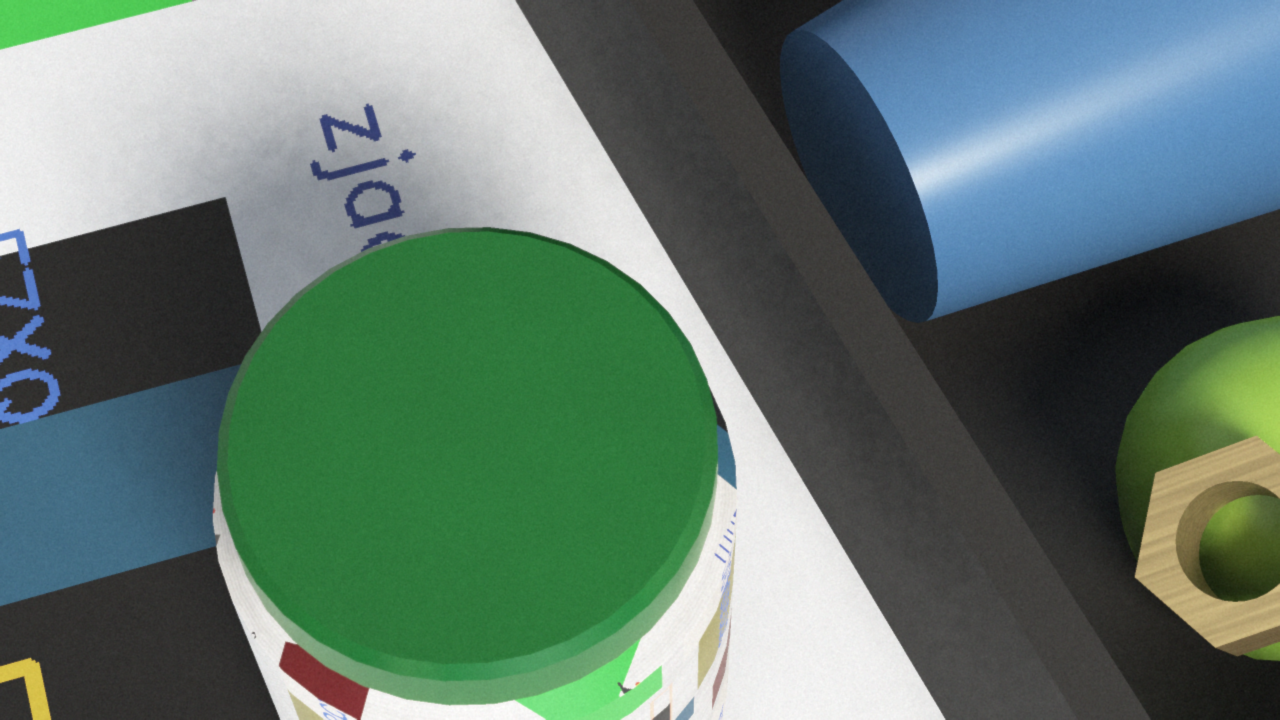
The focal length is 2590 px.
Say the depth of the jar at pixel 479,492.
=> 404mm.
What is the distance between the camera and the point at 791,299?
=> 480mm.
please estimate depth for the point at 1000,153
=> 480mm.
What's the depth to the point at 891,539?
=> 487mm.
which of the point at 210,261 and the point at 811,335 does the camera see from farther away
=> The point at 210,261.
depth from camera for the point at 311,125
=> 571mm.
